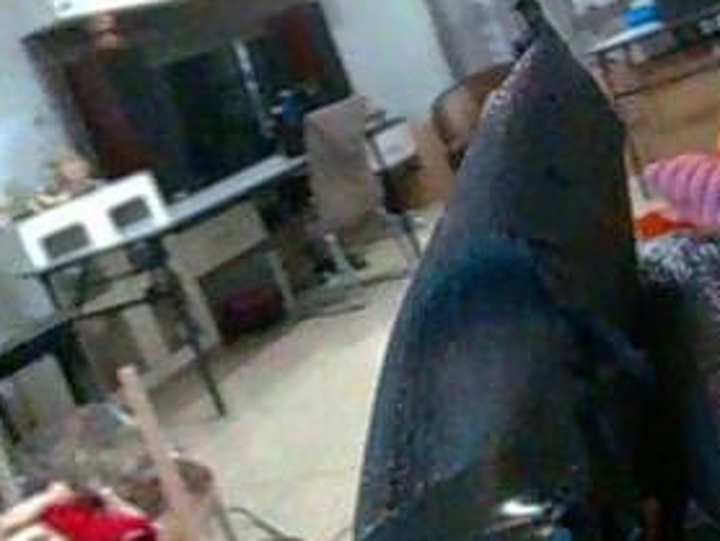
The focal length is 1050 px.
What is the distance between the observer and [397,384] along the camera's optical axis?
0.224 ft

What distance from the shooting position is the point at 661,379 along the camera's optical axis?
70mm

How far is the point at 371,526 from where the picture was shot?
64 mm

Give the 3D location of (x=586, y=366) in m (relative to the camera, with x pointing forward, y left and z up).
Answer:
(0.063, -0.014, -0.006)

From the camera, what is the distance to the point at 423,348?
6.7 cm

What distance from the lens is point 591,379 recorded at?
6.3 centimetres

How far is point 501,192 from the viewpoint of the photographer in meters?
0.070

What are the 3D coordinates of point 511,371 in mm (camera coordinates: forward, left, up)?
(62, -9, -6)

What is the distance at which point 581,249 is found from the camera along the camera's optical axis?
68mm

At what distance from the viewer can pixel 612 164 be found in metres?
0.078

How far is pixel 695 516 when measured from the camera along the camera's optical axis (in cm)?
6.3
